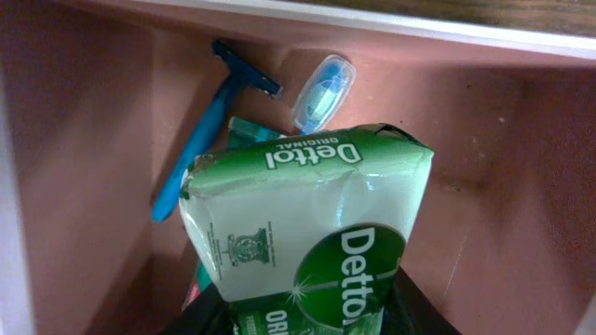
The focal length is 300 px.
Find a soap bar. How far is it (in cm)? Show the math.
Location: (301, 203)
Edge pixels: (186, 228), (411, 228)
Span in the image = 411 - 186 = 225 px
Real span: about 4.6 cm
Distance = focal length * real span / span in the image = 300 * 4.6 / 225 = 6.1 cm
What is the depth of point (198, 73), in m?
0.167
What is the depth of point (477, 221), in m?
0.158
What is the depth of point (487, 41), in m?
0.062
